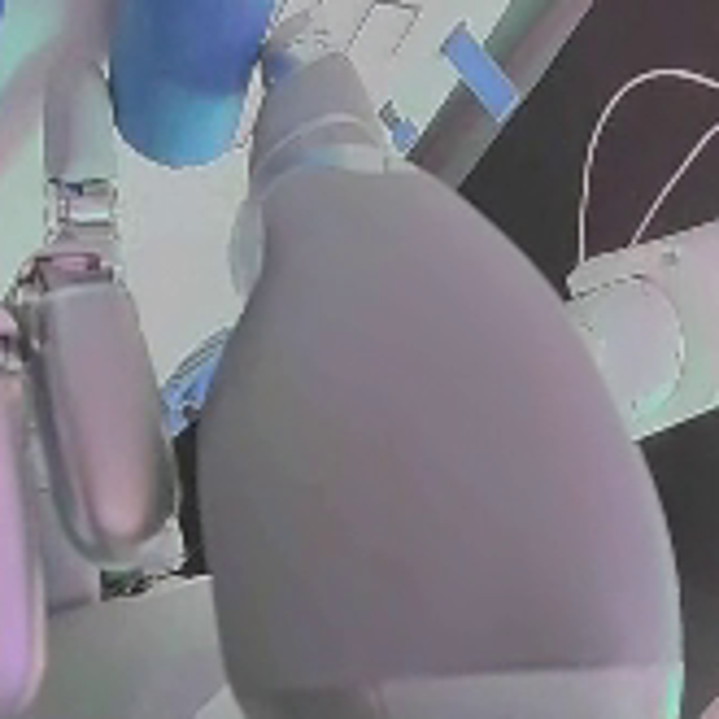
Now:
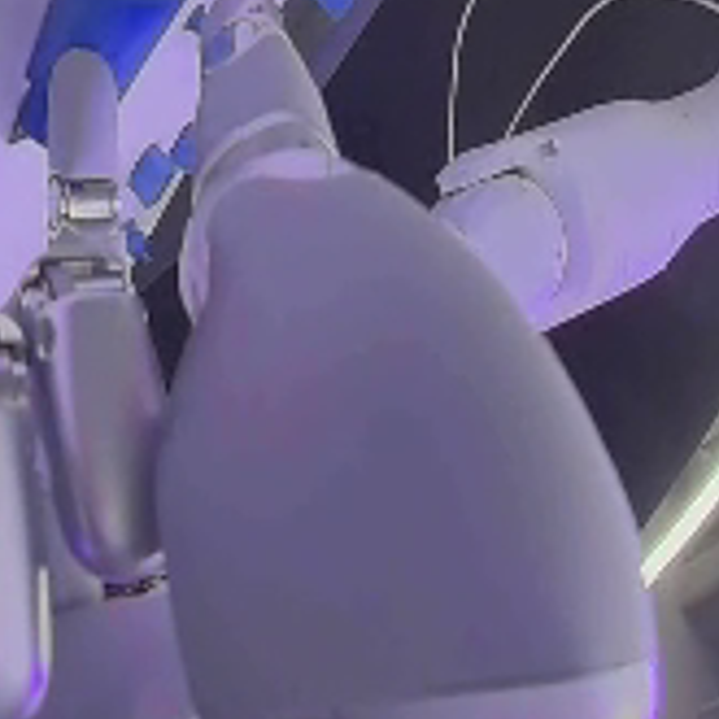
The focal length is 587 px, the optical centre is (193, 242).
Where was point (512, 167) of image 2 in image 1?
[635, 273]
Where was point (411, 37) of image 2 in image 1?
[542, 150]
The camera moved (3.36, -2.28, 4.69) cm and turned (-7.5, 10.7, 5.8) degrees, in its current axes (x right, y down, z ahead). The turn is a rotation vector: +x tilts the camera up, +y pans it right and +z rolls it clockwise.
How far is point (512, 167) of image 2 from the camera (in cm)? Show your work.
Match in image 1: (635, 273)
Lens distortion: too large to triangulate
Estimated depth ≈ 35.7 cm
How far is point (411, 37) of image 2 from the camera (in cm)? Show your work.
Match in image 1: (542, 150)
Lens distortion: too large to triangulate
Estimated depth ≈ 72.5 cm
